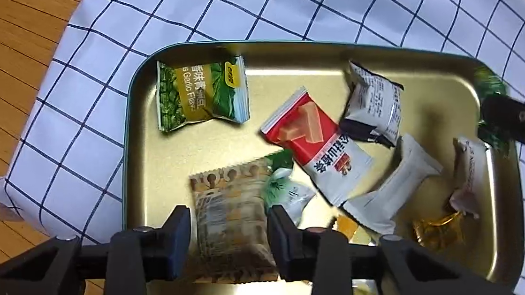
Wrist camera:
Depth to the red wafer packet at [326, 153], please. Looking through the camera, the red wafer packet at [326, 153] is about 23.9 cm away.
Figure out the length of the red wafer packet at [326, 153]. End to end, the red wafer packet at [326, 153] spans about 7.9 cm.
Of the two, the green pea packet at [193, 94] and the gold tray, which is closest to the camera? Weighing the green pea packet at [193, 94] against the gold tray for camera distance, the nearer is the green pea packet.
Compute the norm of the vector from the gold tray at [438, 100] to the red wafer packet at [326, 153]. Going straight from the gold tray at [438, 100] to the red wafer packet at [326, 153] covers 12.4 cm.
